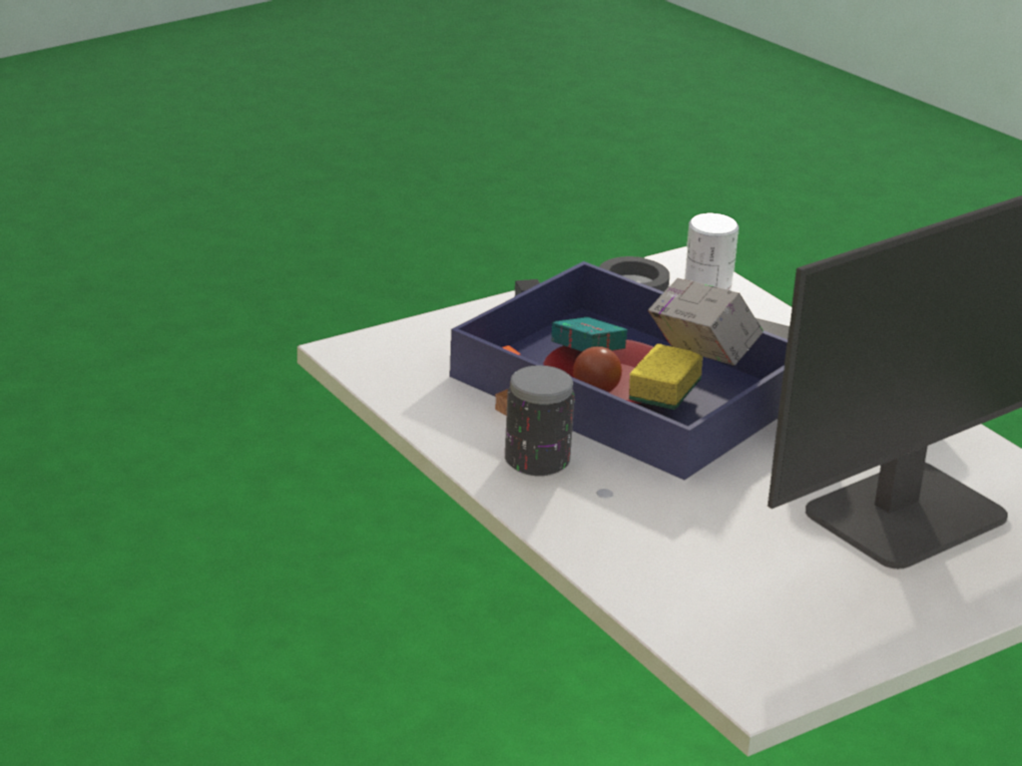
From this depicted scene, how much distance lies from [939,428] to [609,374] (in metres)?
0.47

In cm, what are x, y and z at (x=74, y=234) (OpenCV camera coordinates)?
(-107.5, -36.5, 510.3)

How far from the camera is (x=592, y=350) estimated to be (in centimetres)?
281.6

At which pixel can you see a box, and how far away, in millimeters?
(706,320), 2752 millimeters

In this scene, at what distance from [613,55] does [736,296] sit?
12.315 feet

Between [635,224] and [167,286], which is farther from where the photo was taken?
[635,224]

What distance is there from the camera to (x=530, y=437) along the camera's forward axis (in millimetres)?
2629

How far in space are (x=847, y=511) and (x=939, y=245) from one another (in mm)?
379

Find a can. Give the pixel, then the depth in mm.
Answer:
[712, 250], 3091 mm

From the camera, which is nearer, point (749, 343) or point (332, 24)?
point (749, 343)

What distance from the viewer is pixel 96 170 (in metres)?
5.46

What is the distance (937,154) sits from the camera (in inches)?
228.76

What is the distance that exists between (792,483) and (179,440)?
2095 millimetres

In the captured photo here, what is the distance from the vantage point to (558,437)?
2.63m

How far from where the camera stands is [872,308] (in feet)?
7.83

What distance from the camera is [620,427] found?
8.885ft

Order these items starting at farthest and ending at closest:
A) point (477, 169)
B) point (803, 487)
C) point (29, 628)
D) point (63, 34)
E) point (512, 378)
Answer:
point (63, 34) > point (477, 169) > point (29, 628) > point (512, 378) > point (803, 487)

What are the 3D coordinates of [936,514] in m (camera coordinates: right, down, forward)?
(0.535, 0.165, 2.605)

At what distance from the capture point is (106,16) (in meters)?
6.33
